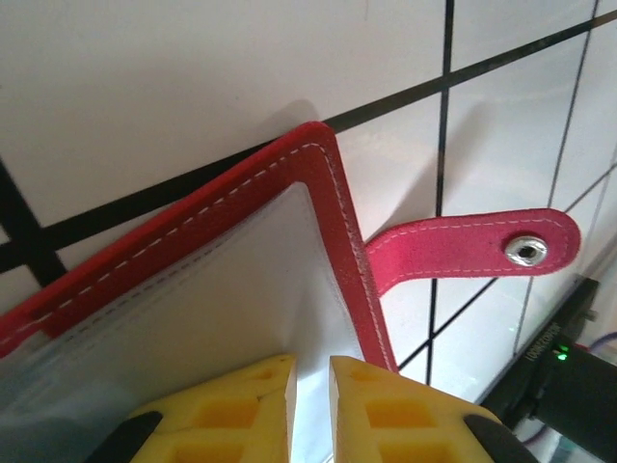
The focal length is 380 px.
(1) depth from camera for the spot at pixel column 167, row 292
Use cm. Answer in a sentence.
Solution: Relative to the camera, the spot at pixel column 167, row 292 sits at a depth of 6.7 centimetres.
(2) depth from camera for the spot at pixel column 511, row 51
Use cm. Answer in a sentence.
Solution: Relative to the camera, the spot at pixel column 511, row 51 sits at a depth of 11.8 centimetres.
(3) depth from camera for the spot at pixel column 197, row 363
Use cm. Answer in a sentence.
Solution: Relative to the camera, the spot at pixel column 197, row 363 sits at a depth of 7.5 centimetres.
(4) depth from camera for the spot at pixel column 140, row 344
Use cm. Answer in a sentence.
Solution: Relative to the camera, the spot at pixel column 140, row 344 sits at a depth of 6.7 centimetres.
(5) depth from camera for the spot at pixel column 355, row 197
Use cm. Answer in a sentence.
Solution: Relative to the camera, the spot at pixel column 355, row 197 sits at a depth of 9.4 centimetres.
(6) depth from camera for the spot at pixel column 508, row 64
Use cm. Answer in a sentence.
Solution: Relative to the camera, the spot at pixel column 508, row 64 sits at a depth of 12.0 centimetres.
